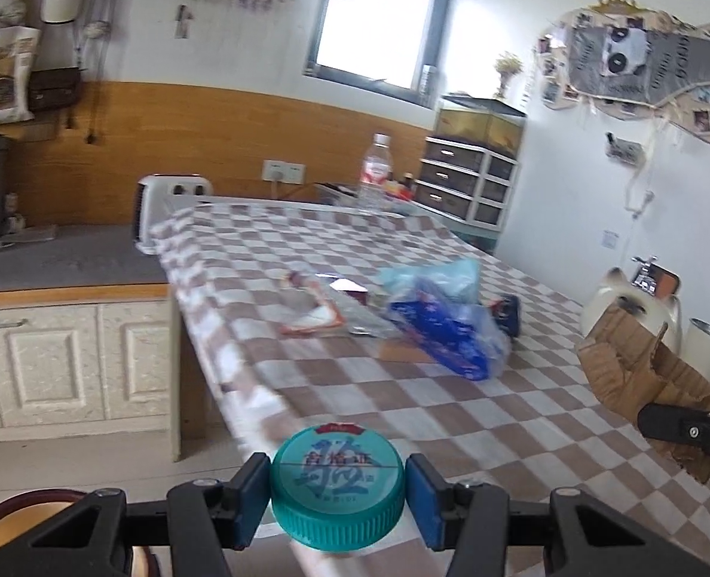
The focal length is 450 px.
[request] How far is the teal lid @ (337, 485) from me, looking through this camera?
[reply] 12.5 cm.
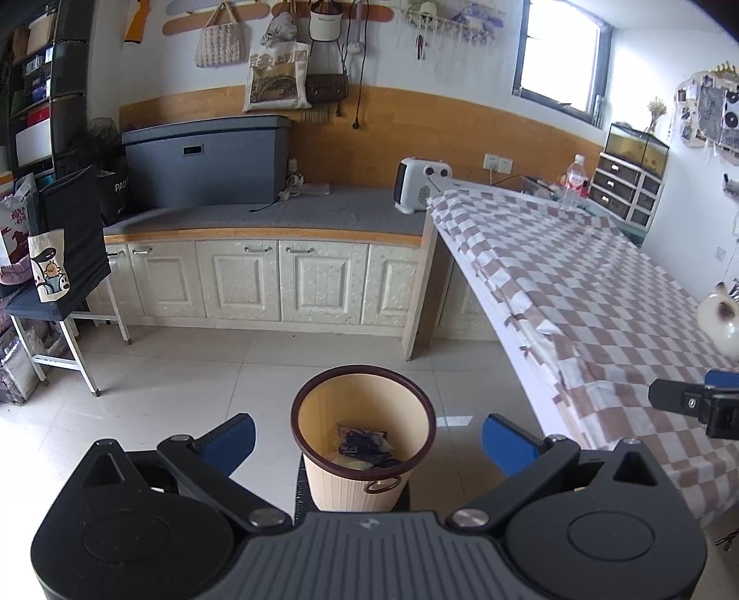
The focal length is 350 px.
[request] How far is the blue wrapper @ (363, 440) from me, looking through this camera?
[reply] 71.2 cm.
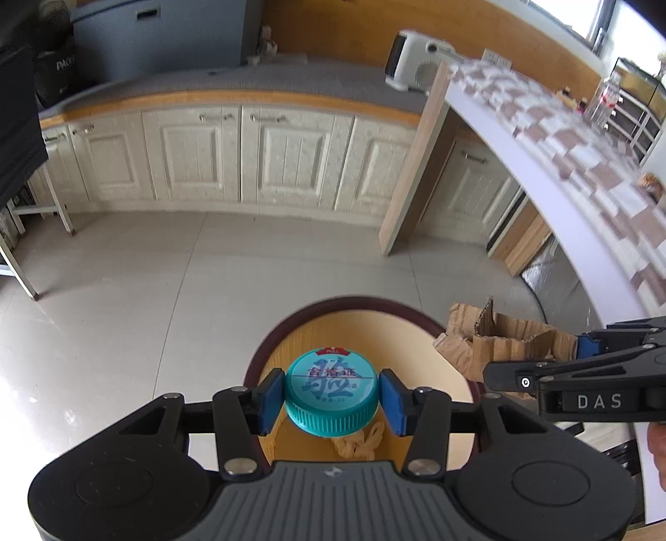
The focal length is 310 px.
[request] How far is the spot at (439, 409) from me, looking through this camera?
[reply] 8.8 cm.
